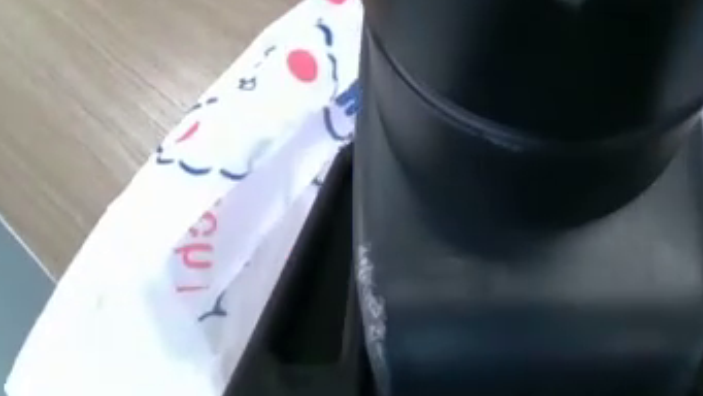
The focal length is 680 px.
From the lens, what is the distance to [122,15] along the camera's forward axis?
0.499 m

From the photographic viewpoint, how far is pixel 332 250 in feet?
0.322

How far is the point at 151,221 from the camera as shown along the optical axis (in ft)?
0.660

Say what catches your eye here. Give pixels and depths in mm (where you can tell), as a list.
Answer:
- bag (215, 244): 210 mm
- bottle (596, 50)

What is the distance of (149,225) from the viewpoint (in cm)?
20.1

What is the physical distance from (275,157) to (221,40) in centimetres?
27.2

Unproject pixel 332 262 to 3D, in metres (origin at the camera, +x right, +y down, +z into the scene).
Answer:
(-0.002, 0.009, 0.097)

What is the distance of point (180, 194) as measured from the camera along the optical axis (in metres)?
0.204

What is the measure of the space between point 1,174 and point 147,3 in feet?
0.519

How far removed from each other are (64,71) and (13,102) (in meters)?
0.037

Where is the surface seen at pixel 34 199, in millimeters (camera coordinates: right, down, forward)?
(-183, 1, 415)

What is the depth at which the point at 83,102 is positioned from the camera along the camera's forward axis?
45.4cm

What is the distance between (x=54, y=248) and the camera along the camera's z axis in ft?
1.278

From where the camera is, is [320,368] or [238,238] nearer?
[320,368]

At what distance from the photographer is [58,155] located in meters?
0.430

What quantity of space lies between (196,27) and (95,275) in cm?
31.4
